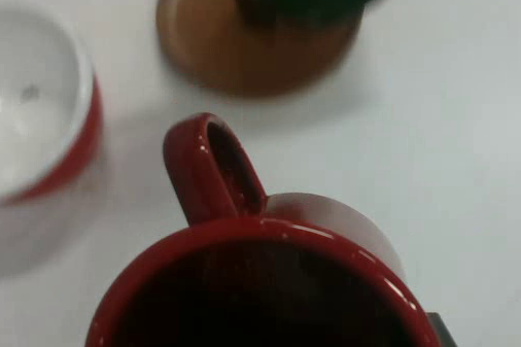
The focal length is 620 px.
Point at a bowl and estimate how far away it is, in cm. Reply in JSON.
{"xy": [31, 103], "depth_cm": 43.6}
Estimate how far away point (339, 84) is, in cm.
42.0
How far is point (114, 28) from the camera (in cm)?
47.0
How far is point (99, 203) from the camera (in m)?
0.427
